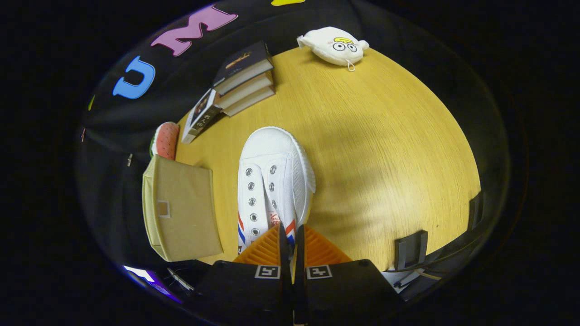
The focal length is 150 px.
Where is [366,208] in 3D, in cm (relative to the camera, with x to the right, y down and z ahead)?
(11.5, 7.1, 20.7)

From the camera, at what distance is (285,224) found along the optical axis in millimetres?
131

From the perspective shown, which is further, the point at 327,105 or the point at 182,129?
the point at 182,129

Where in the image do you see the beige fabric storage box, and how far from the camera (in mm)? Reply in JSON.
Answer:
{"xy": [181, 213], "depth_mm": 245}

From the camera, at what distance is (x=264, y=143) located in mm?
163

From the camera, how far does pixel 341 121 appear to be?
0.258 meters

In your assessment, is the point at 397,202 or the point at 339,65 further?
the point at 339,65

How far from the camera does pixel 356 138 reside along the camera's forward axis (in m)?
0.239

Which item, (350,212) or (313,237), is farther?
(350,212)

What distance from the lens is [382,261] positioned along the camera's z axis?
16.7 centimetres

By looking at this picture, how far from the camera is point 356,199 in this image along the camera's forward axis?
0.713ft

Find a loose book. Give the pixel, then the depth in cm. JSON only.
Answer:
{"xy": [199, 115], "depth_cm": 38.3}

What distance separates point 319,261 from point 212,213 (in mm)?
348

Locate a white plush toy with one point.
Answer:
[335,45]

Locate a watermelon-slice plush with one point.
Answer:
(164, 139)

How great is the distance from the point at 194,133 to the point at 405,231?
0.658 metres

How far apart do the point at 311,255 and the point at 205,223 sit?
1.065 feet

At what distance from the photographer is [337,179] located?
9.39 inches

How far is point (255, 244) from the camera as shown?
0.327 ft

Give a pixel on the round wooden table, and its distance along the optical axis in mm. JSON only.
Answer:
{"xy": [385, 136], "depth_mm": 217}

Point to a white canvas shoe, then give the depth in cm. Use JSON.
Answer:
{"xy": [272, 181], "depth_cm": 14.5}

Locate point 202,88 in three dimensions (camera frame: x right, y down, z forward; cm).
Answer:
(-49.2, -49.8, 57.5)

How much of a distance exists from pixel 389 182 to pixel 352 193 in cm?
6.3
